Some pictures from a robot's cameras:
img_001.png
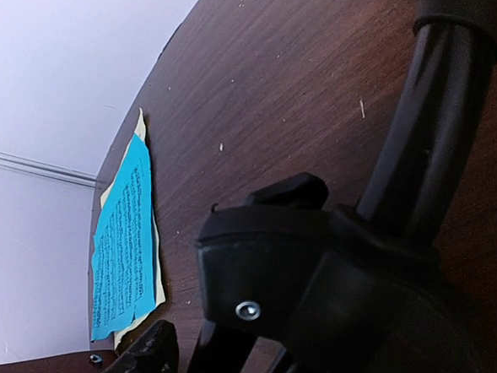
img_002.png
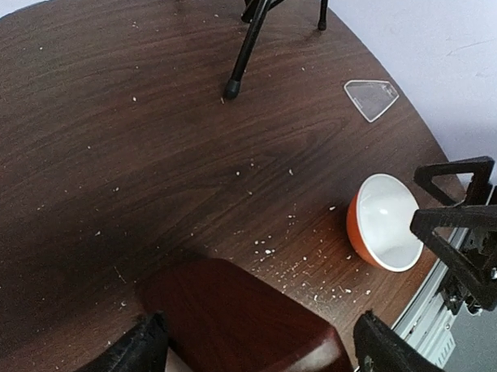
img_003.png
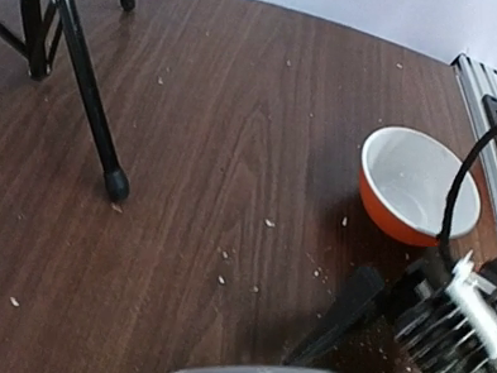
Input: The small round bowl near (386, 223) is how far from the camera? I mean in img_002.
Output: ~32.2 cm.
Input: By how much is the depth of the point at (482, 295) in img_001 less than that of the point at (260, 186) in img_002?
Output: 24.3 cm.
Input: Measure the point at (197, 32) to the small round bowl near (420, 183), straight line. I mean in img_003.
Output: ~31.9 cm.
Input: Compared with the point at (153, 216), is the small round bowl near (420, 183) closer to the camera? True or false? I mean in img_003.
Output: False.
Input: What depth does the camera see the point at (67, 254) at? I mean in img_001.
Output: ~62.2 cm.
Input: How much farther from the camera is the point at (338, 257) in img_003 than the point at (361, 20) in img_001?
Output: 22.1 cm.
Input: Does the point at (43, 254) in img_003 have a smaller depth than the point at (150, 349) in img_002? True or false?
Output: False.
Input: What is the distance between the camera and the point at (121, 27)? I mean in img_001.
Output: ~37.6 cm.
